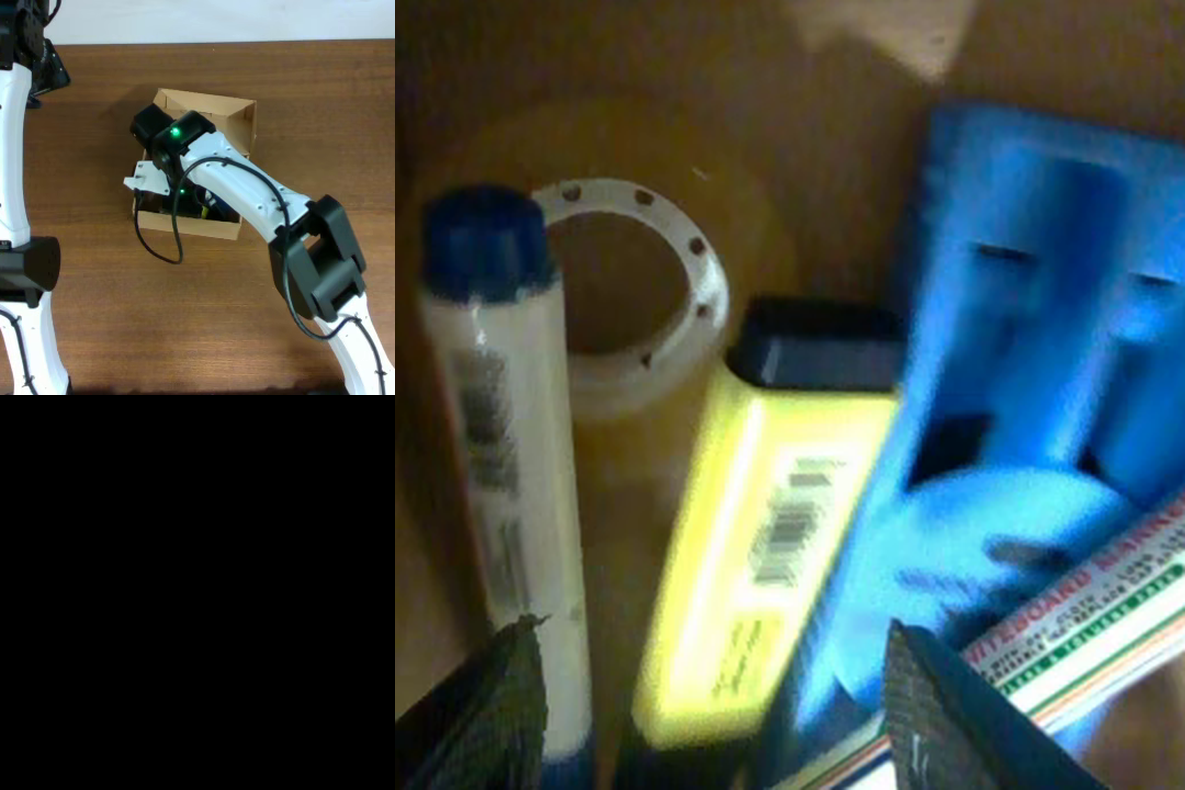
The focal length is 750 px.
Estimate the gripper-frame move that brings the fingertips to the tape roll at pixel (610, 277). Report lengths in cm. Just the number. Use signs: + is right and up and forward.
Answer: (-2, 4, 4)
